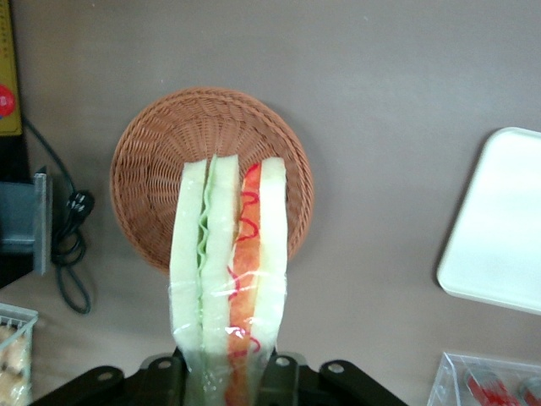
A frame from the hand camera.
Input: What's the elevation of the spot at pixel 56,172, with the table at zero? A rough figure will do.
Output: Its height is 0 centimetres.
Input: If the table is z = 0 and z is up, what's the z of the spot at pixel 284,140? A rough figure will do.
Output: It's 5 centimetres up.
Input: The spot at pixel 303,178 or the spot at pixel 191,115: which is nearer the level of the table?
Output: The spot at pixel 191,115 is lower.
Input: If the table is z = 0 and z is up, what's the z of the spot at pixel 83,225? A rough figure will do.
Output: It's 0 centimetres up.
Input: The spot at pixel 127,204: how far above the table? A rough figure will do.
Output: Its height is 4 centimetres.
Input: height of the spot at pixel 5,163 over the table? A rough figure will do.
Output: It's 4 centimetres up.
